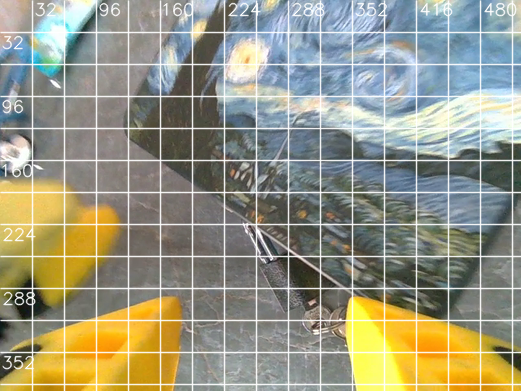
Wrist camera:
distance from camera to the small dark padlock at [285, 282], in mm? 177 mm
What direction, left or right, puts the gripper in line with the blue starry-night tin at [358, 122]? right
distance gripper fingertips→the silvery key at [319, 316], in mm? 94 mm
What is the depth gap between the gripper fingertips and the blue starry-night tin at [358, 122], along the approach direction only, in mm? 43 mm
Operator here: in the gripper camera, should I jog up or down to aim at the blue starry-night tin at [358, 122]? up
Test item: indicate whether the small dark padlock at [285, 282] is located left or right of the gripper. right
